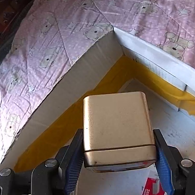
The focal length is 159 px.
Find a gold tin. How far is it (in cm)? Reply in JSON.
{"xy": [118, 128], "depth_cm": 9.9}
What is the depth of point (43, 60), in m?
0.342
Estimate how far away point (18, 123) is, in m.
0.296
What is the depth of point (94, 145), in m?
0.094
